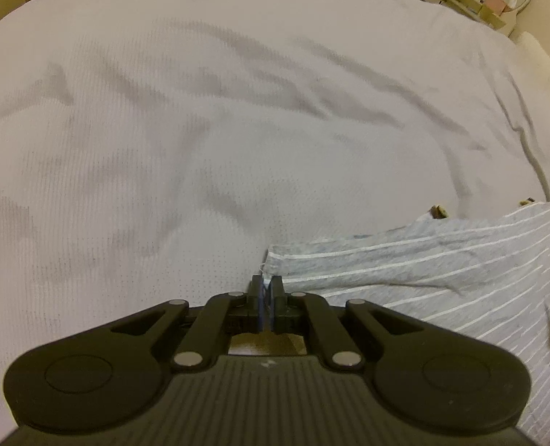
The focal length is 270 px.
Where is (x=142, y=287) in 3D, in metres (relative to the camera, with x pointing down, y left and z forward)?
(0.033, 0.067, 0.121)

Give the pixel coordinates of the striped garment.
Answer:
(435,275)

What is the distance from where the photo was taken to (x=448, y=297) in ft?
0.557

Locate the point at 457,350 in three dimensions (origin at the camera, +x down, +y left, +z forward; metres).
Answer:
(0.036, -0.051, 0.055)

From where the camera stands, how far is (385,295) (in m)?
0.159

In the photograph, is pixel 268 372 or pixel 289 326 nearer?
pixel 268 372

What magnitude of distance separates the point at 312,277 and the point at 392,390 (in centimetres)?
10.5

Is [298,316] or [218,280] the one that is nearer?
[298,316]

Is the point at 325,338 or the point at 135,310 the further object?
the point at 135,310

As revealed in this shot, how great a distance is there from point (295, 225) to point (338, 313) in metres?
0.075

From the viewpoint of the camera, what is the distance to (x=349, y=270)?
15.8 cm

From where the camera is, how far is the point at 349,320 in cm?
8.5

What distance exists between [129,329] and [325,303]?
68 mm

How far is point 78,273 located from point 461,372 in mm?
165

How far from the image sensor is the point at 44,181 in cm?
12.2

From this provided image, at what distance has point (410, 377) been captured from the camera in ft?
0.164

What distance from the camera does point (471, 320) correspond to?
6.55 inches

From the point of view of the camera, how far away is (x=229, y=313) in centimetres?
9.3
